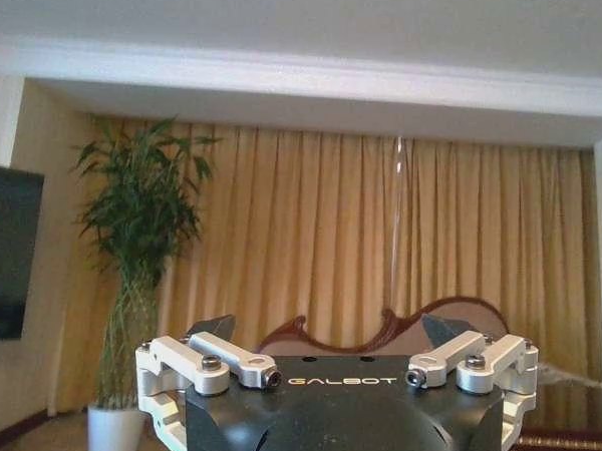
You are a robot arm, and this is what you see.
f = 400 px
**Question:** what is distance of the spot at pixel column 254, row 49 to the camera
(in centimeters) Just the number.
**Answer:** 241

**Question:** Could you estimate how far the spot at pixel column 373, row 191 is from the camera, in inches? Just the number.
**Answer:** 124

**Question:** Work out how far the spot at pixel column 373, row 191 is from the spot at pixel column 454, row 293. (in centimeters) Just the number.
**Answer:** 102

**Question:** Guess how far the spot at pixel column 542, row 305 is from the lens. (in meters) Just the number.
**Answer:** 3.02

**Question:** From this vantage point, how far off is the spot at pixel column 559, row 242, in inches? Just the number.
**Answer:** 124

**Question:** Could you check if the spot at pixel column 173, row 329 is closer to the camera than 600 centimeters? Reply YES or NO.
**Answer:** YES

